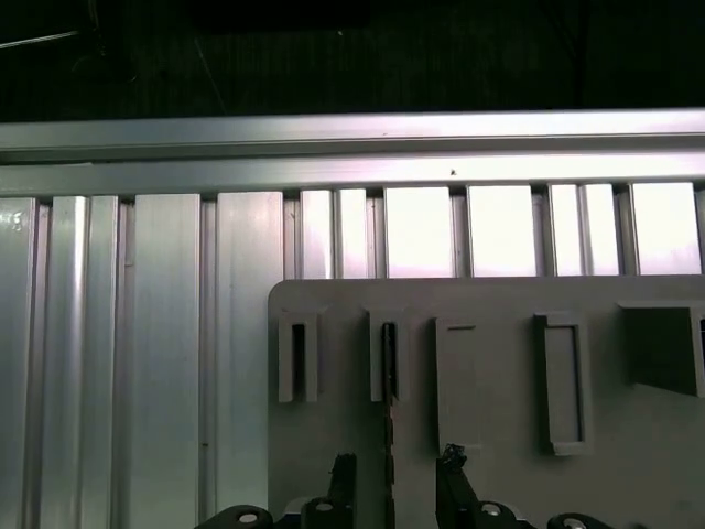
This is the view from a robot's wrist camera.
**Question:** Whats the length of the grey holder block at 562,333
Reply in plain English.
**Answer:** The real-world length of the grey holder block at 562,333 comes to approximately 60mm.

